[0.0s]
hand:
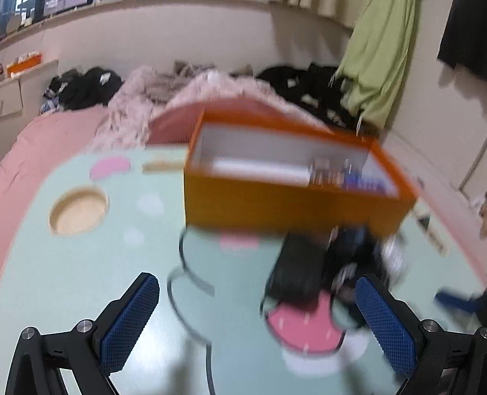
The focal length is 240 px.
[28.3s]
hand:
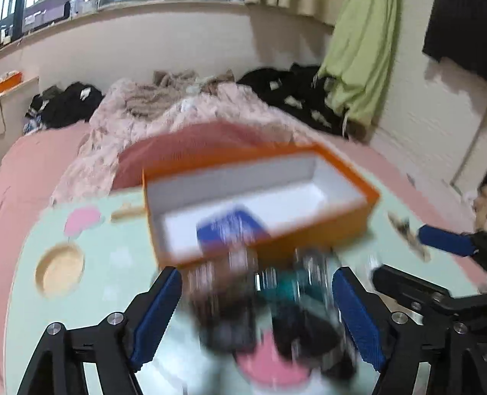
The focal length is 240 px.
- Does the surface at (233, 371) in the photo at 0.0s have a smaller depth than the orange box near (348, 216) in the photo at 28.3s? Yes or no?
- Yes
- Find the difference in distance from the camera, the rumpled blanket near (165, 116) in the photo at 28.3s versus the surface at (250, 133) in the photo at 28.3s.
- 15.2 cm
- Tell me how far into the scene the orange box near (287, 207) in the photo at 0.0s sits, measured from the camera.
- 20.3 cm
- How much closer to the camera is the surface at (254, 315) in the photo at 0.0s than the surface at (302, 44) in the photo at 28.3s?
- 104.2 cm
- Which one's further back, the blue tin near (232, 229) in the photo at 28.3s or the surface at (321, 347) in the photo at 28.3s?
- The blue tin near (232, 229) in the photo at 28.3s
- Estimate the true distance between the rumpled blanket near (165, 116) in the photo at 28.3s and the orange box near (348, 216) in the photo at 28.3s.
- 57.5 cm
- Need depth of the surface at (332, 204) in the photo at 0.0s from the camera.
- 20.1 cm
